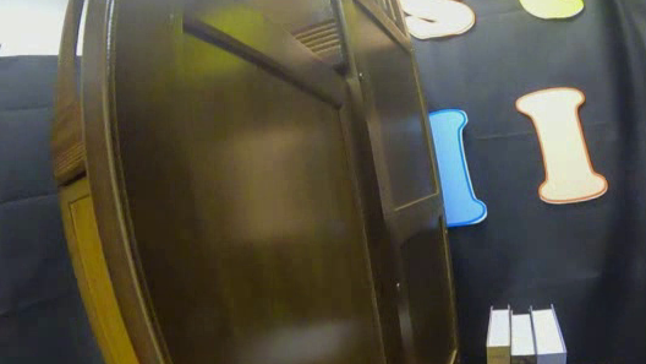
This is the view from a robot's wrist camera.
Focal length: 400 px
What distance separates the spot at pixel (140,190) from the camera?

approximately 116 millimetres

From where this photo was taken, how far away is the spot at pixel (327,207)?

approximately 263 millimetres

Give me the depth of the spot at pixel (112,39).

approximately 113 millimetres

So how far away from us is the spot at pixel (236,9) in this picture?

approximately 185 millimetres

